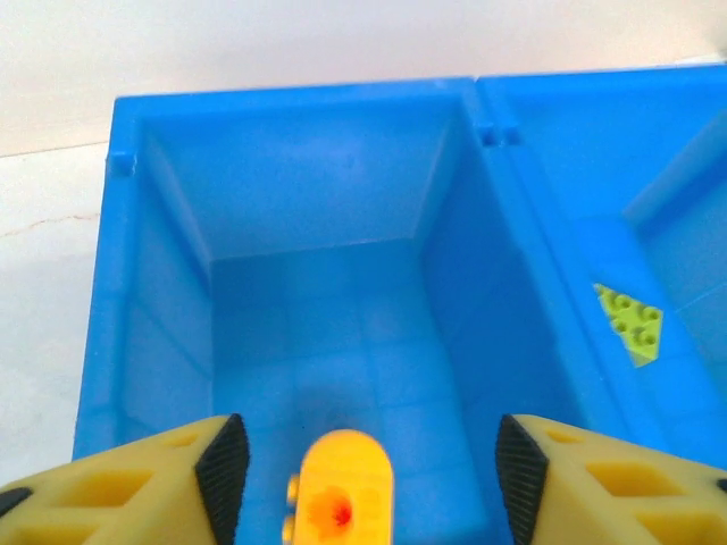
Assuming the lens faces south, is the blurred orange brick seen at (340,494) west or east of the wedge seen at (632,325)?
east
In a top-to-bottom list of what's in the photo, would the blurred orange brick seen at (340,494) be placed after the wedge seen at (632,325)?
yes
Which of the wedge seen at (632,325) or the blurred orange brick seen at (340,494) would a wiper moving upward from the image's bottom border reach sooner?
the blurred orange brick
If you're looking at the wedge seen at (632,325) in the image and want to look at the blurred orange brick seen at (340,494) next, which way do you shift your gaze, right or left?
left
